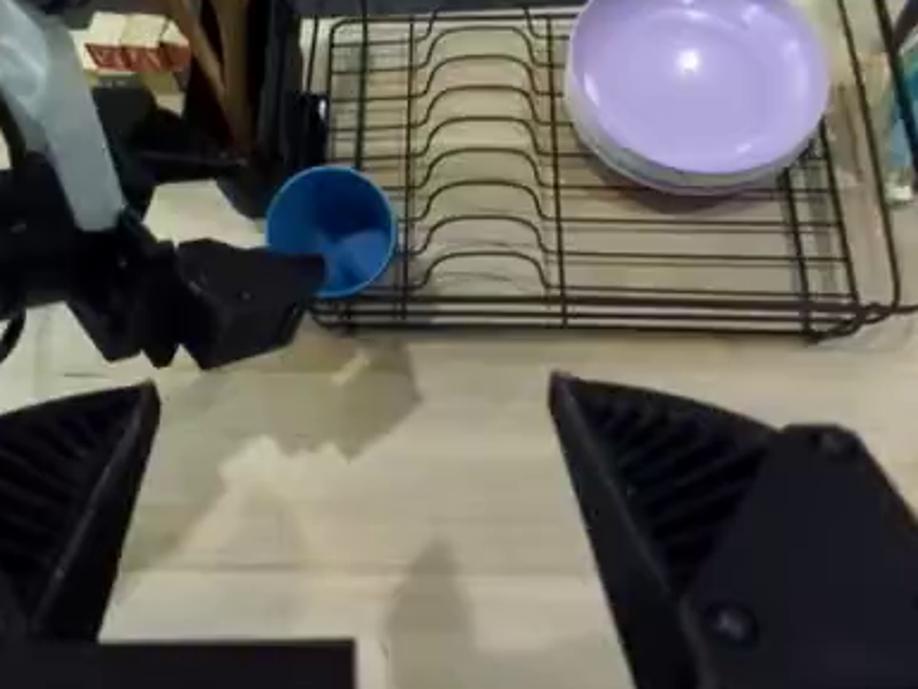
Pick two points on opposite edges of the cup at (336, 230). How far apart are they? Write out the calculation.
Real size ≈ 8.5 cm
Endpoints: (287, 179), (381, 277)
Size in the image = sqrt((381 - 287)^2 + (277 - 179)^2) = 136 px
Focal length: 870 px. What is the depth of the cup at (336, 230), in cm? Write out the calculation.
Depth = focal length * real size / size in the image = 870 * 8.5 / 136 = 54.4 cm
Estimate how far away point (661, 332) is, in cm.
59.8
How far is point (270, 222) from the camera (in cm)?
52.9
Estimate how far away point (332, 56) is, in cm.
71.3
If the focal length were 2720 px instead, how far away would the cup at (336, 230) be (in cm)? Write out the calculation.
Depth = focal length * real size / size in the image = 2720 * 8.5 / 136 = 170.0 cm
